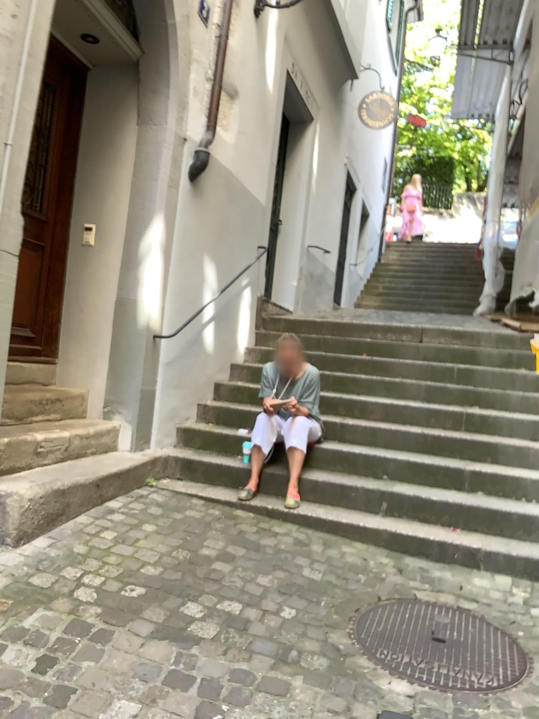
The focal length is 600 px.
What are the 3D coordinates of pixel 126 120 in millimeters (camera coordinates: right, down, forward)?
(-1006, -1648, 4207)

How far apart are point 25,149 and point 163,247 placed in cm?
150

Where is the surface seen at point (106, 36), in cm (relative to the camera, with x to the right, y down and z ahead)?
(-104, -204, 385)

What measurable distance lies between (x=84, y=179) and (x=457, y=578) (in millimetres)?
3504

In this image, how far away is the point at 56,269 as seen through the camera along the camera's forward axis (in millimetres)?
4277

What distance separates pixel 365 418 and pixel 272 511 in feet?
4.08

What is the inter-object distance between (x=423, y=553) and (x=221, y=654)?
4.90 ft

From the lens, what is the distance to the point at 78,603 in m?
2.37

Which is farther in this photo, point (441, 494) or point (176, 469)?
point (176, 469)

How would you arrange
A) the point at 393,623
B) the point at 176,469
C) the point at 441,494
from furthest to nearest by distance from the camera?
the point at 176,469 > the point at 441,494 > the point at 393,623

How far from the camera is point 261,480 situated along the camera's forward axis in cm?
411

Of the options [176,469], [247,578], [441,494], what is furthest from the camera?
[176,469]

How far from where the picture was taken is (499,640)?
8.22 ft

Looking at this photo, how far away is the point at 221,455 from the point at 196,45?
297 cm

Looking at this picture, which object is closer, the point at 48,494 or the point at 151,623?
the point at 151,623

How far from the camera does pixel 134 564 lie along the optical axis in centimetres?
273

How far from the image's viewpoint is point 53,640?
215cm

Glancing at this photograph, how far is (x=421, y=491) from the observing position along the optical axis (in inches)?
151

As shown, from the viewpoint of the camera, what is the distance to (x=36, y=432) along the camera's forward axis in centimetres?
336

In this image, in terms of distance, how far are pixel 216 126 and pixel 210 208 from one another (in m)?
0.63

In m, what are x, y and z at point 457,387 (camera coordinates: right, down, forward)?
(1.54, 0.25, 4.96)

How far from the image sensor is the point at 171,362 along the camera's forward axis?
453 cm
